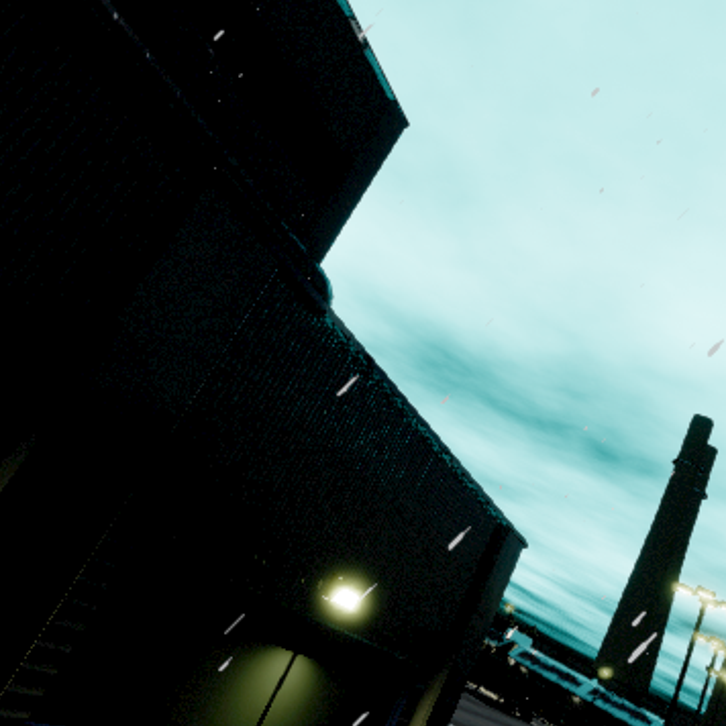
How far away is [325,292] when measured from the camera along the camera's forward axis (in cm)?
1662

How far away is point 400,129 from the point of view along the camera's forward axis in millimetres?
18881

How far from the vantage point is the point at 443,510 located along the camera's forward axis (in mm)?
9332

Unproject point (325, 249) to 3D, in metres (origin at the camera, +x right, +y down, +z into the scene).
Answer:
(-1.04, -3.12, 17.60)

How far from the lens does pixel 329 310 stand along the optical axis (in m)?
6.04

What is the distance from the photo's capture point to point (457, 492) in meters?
9.55

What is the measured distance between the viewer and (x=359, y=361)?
6.83 m

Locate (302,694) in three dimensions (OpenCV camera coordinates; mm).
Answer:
(-710, 3848, 7883)

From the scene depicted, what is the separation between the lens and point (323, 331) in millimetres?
6443

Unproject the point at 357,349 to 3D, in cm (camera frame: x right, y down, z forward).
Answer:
(-5, -15, 652)

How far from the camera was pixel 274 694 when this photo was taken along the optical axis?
7400 millimetres

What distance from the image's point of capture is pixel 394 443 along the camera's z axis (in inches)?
313
